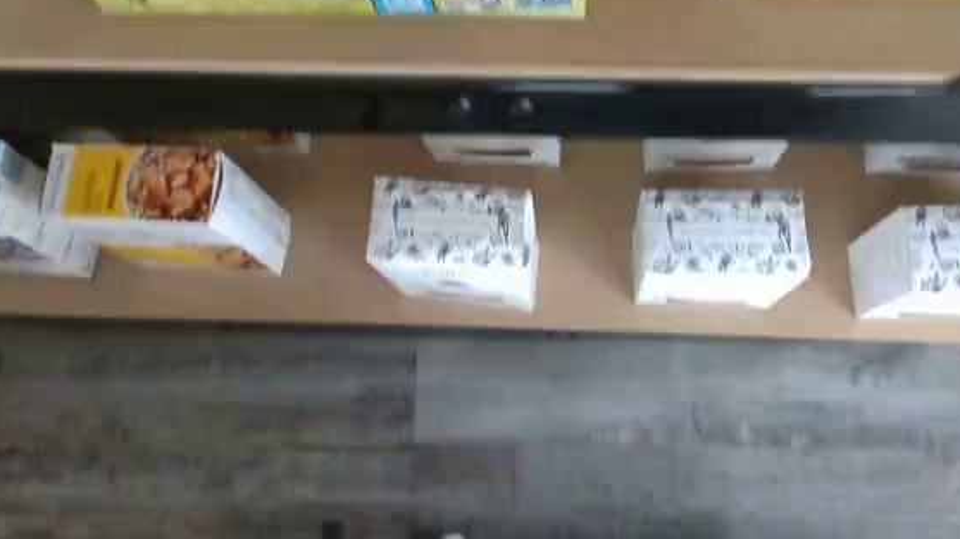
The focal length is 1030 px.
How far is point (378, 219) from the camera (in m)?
0.792
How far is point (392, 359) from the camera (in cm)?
101.0
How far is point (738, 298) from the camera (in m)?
0.879
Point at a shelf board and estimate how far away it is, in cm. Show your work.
Pixel: (586, 202)
Edge pixels: (514, 327), (518, 169)
Apparent size = sqrt((518 - 514)^2 + (327 - 169)^2) = 158 px
Real size: about 15.0 cm
Depth = focal length * real size / apparent size = 1030 * 15.0 / 158 = 97.8 cm
